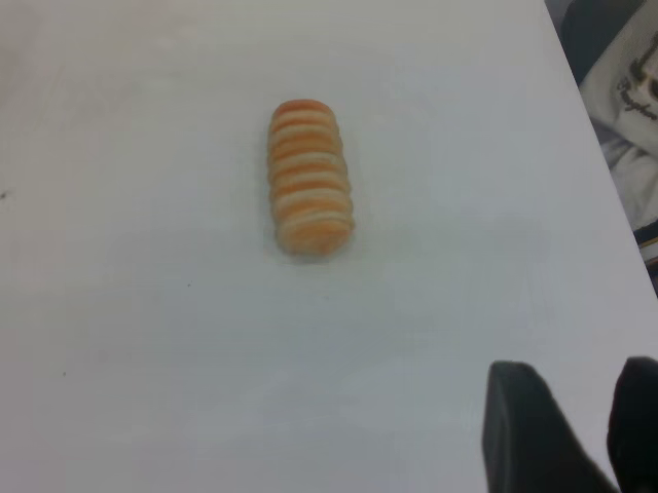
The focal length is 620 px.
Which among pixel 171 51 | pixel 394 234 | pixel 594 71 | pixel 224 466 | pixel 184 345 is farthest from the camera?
pixel 594 71

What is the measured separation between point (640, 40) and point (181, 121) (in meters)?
0.53

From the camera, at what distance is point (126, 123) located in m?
0.55

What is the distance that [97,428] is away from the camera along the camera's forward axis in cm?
41.2

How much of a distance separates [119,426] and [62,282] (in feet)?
0.40

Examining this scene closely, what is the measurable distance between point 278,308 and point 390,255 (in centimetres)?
9.8

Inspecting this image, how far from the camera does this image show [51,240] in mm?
486

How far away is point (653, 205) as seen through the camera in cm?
78.6

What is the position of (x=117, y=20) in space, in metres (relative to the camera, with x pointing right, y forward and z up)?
(-0.202, 0.620, 0.228)

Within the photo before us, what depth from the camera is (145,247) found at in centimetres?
48.6

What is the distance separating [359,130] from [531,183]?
154 millimetres

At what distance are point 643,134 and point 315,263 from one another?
0.55 metres

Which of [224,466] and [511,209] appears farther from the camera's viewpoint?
[511,209]

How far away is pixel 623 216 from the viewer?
1.691 feet

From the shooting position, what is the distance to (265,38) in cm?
61.4

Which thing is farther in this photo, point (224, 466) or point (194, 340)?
point (194, 340)

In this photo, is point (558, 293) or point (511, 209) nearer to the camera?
point (558, 293)

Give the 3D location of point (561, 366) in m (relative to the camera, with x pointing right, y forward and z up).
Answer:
(0.169, 0.446, -0.082)

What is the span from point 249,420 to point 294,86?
1.029 ft

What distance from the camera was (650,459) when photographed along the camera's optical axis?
11.3 cm

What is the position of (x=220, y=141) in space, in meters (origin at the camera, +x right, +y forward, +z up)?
(-0.090, 0.545, 0.096)

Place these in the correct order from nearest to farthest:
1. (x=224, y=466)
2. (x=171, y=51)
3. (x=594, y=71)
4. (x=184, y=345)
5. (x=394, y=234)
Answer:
(x=224, y=466)
(x=184, y=345)
(x=394, y=234)
(x=171, y=51)
(x=594, y=71)

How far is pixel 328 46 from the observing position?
611 millimetres
